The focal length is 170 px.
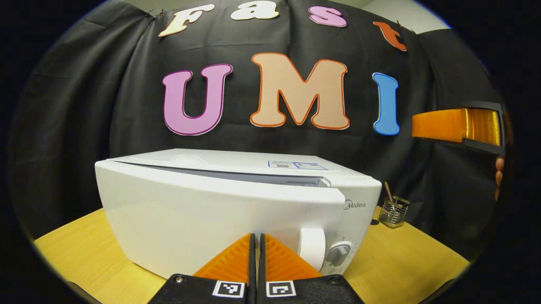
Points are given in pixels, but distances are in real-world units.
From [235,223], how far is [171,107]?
622mm

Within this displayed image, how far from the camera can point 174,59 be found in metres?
0.54

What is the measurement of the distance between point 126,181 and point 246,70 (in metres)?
0.54

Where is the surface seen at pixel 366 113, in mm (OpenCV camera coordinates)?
(372, -171, 565)

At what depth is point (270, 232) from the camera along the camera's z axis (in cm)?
13.3

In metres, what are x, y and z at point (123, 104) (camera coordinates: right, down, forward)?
(-0.677, -0.268, 0.541)

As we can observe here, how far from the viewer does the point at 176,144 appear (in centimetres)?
58.1

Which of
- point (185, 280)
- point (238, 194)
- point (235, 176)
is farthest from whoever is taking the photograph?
point (235, 176)

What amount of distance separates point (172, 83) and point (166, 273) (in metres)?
0.70

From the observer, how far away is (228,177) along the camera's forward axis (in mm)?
176

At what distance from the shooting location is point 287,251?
10.5cm

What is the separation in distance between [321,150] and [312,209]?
458 mm

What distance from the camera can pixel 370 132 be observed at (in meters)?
0.57

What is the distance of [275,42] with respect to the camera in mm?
517

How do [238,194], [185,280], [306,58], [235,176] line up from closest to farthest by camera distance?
[185,280] → [238,194] → [235,176] → [306,58]

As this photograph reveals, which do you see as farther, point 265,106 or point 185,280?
point 265,106

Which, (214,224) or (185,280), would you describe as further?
(214,224)

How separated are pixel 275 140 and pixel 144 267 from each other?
52.2 cm

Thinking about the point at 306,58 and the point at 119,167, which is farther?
the point at 306,58

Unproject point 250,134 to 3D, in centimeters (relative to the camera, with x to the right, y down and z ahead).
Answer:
(-6.5, -6.7, 55.4)

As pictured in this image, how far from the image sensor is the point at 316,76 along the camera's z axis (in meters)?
0.52

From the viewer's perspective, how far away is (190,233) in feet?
0.44

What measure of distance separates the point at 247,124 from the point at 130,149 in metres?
0.55
